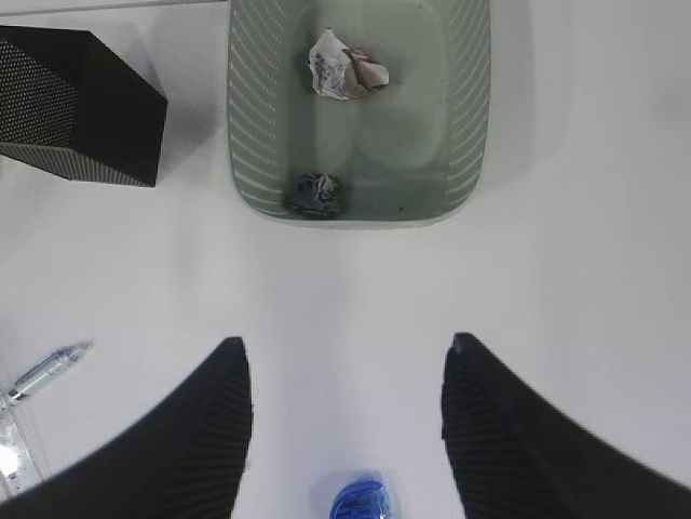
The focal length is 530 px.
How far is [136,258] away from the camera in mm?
406

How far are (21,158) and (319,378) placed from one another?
250 mm

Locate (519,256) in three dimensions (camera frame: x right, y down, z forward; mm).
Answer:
(123, 13, 379)

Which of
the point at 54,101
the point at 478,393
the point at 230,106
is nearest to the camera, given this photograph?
the point at 478,393

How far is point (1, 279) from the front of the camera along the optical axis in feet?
1.357

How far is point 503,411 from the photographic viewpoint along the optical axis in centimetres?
8.5

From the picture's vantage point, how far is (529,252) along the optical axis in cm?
37.9

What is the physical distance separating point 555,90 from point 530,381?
0.694 ft

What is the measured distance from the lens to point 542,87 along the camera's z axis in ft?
1.299

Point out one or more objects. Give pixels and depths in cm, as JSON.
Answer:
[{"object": "blue sharpener", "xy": [358, 503], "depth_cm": 35.6}]

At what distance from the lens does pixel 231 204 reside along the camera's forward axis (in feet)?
1.328

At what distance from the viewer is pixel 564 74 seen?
396mm

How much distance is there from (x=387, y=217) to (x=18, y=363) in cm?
29.9

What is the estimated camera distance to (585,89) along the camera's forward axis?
0.393 meters

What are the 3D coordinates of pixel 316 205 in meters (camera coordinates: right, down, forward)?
(-0.022, -0.023, 0.381)

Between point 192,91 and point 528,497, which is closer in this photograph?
point 528,497

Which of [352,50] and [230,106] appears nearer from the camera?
[230,106]

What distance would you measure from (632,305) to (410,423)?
17.3cm
